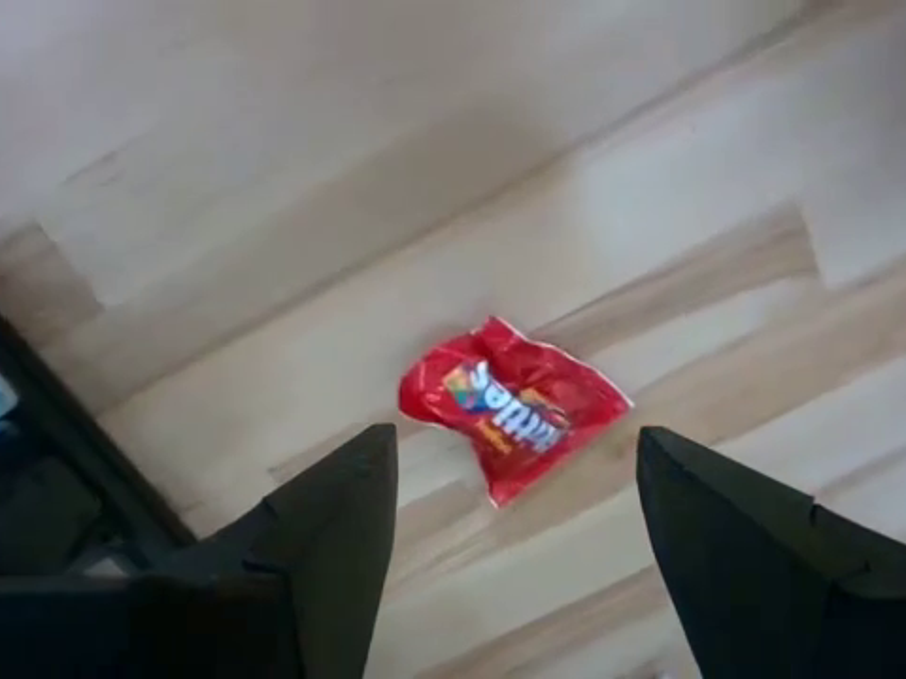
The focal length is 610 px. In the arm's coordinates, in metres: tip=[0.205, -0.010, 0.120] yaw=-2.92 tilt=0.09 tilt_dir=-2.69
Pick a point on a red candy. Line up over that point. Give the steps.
Red candy: at (493, 385)
Spot straight below the gripper: (462, 286)
Offset right in the picture: about 0.010 m
Offset up in the picture: about -0.032 m
Picture right, in the arm's axes = (cos(yaw), sin(yaw)) = (cos(-2.92), sin(-2.92)) = (-0.976, -0.220)
Picture up, in the arm's axes = (-sin(yaw), cos(yaw)) = (0.220, -0.976)
Move = offset right * picture right + offset up * picture up = 0.010 * (-0.976, -0.220) + (-0.032) * (0.220, -0.976) = (-0.017, 0.029) m
Goal = tip + move = (0.205, -0.010) + (-0.017, 0.029) = (0.188, 0.019) m
Length of the move = sqrt((-0.017)^2 + 0.029^2) = 0.034 m
Lined up to begin with (within 0.02 m)? 0.034 >= 0.02, so no
